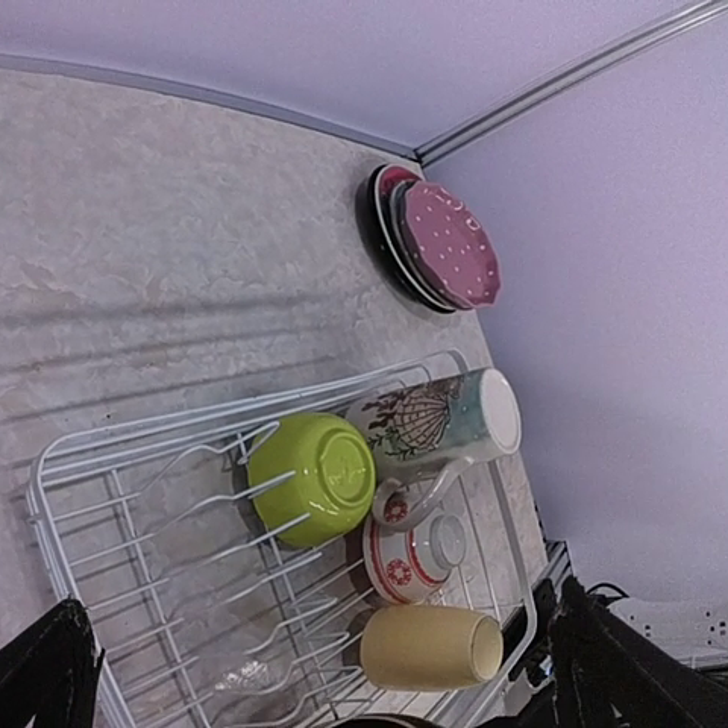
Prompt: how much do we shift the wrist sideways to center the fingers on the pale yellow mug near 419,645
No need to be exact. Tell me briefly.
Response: Looks like 3 inches right.

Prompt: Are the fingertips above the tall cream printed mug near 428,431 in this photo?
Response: No.

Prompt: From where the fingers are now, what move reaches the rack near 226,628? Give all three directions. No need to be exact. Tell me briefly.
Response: You'd move 3 inches left, 10 inches down and 7 inches forward.

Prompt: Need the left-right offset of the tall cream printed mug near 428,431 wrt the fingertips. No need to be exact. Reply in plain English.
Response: 4 inches right to line up with the tall cream printed mug near 428,431.

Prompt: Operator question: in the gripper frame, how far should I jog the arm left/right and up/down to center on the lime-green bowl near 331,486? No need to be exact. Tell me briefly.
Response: Shift 1 inch right and 6 inches down.

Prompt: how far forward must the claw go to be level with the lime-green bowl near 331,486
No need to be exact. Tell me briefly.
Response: 10 inches more.

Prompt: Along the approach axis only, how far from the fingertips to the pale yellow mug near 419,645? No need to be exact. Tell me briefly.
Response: 7 inches ahead.

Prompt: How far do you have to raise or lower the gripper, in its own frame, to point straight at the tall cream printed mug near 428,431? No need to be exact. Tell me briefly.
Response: It's 6 inches down in the gripper's frame.

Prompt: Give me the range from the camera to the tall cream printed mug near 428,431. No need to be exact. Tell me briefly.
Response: Depth: 17 inches.

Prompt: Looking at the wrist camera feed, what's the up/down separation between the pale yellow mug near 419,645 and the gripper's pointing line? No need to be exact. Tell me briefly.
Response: Nudge it 11 inches down.

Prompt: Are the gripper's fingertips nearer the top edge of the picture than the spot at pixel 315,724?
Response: Yes.

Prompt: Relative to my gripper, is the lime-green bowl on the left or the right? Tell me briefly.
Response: Right, as far as I can tell.

